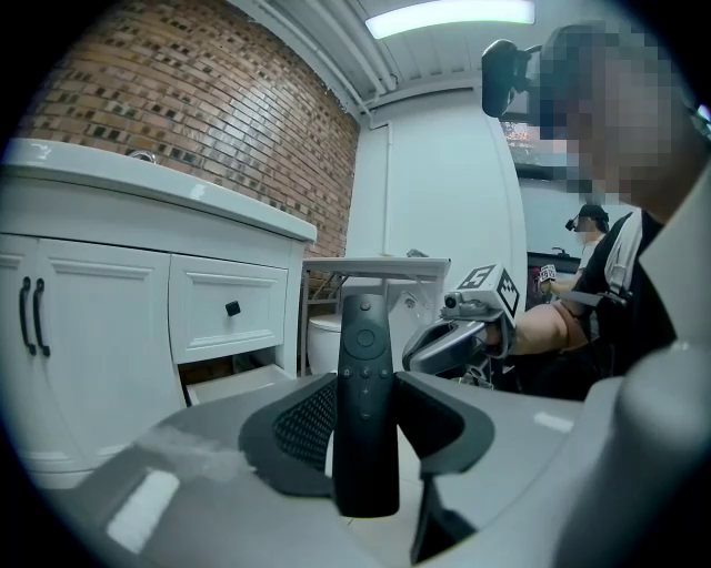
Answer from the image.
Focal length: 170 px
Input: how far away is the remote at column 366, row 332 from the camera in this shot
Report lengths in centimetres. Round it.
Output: Approx. 12cm.
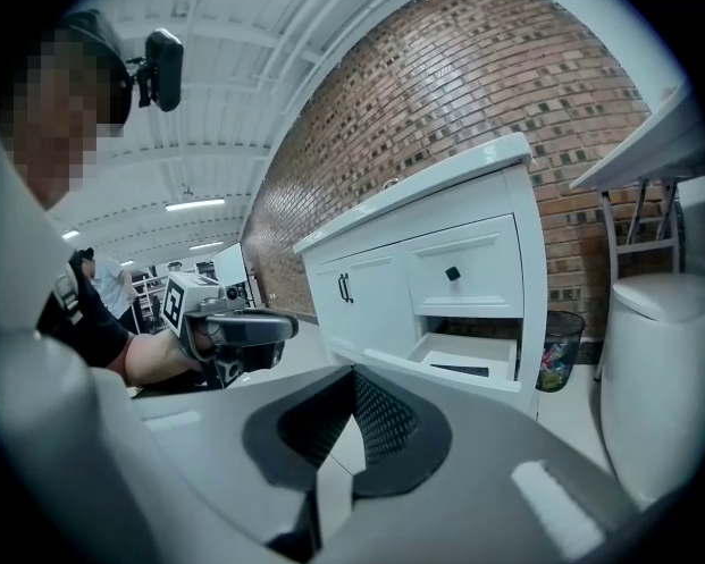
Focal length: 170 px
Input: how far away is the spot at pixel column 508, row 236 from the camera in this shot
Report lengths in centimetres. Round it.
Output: Approx. 27cm.
